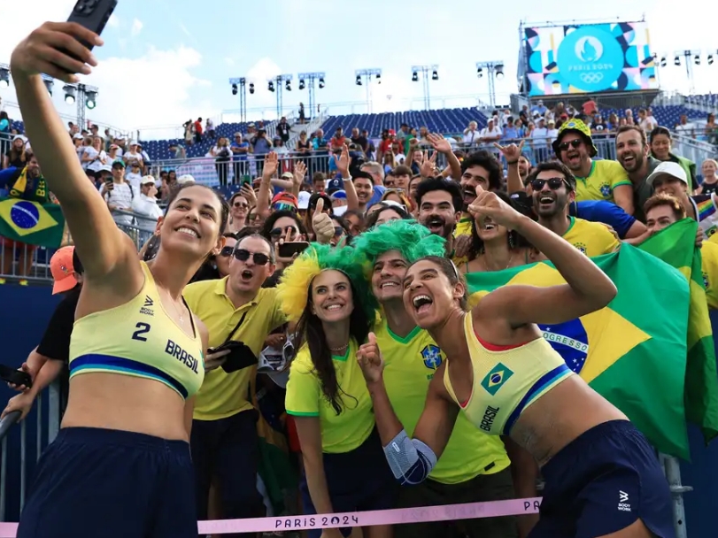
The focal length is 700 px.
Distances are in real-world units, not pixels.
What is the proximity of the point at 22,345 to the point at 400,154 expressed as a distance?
35.1 ft

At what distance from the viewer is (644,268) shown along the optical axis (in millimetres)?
4323

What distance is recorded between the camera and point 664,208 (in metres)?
5.04

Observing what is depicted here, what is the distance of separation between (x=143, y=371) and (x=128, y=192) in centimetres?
943

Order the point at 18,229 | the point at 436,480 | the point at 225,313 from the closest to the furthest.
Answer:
the point at 436,480 → the point at 225,313 → the point at 18,229

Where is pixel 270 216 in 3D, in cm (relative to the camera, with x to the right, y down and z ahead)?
(-73, -43, 585)

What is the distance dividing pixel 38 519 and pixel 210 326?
2237mm

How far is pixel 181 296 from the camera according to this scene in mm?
3110

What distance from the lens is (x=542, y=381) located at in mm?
2978

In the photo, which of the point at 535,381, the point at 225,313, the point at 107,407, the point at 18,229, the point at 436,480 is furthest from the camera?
the point at 18,229

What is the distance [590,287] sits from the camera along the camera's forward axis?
2.85 metres

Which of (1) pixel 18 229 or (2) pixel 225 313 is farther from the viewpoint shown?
(1) pixel 18 229

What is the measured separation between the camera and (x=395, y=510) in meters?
3.82

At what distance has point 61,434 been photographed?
2533 mm

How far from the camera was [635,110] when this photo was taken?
3095 cm

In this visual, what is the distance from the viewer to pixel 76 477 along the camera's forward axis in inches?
94.5

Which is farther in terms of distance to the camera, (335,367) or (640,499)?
(335,367)

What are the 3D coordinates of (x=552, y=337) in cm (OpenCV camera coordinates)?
(119, 42, 429)

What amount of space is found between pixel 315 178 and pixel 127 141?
15.6 m

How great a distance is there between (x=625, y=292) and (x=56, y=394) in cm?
385

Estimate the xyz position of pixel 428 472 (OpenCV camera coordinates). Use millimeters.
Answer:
(347, 1024, 3521)

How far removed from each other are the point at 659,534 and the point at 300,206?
21.6 feet

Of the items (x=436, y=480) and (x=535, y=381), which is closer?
(x=535, y=381)
